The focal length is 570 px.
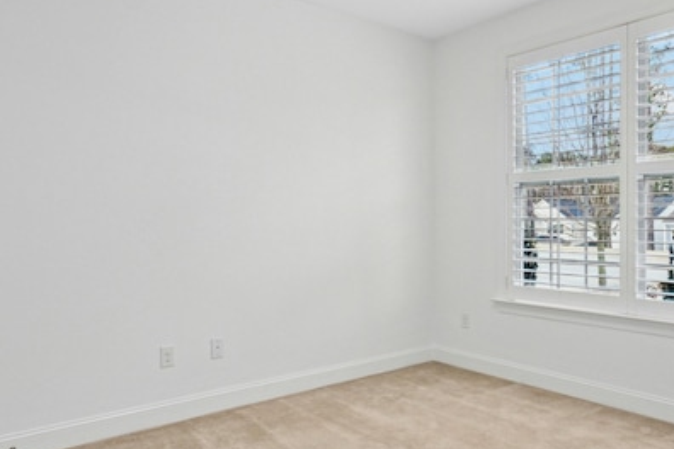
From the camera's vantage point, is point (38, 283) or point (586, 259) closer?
point (38, 283)

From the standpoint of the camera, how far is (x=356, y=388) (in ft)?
13.0

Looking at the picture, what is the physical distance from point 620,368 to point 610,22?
2.17 m

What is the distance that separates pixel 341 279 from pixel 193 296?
1144 millimetres

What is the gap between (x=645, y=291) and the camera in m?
3.33

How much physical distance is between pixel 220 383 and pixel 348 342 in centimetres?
104

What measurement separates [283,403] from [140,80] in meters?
2.14

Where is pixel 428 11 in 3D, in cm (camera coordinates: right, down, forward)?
(67, -156, 410)

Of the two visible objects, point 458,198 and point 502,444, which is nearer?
point 502,444

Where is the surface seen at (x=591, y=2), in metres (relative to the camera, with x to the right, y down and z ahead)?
(1.65, -1.44, 3.57)

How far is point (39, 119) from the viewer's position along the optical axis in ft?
9.64

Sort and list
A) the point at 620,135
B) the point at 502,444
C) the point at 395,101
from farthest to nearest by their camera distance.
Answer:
1. the point at 395,101
2. the point at 620,135
3. the point at 502,444

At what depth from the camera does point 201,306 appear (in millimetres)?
3479

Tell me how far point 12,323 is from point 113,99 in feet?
4.13

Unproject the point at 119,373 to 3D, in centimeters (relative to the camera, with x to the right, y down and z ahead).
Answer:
(-118, 81, 317)

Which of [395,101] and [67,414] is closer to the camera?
[67,414]

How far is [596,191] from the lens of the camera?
3.59 metres

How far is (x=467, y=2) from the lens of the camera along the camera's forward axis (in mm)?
3924

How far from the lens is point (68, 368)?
9.89ft

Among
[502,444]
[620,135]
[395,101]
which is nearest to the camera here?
[502,444]

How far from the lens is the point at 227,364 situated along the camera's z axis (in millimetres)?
3587

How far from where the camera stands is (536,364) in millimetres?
3920

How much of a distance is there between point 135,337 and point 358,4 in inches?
104
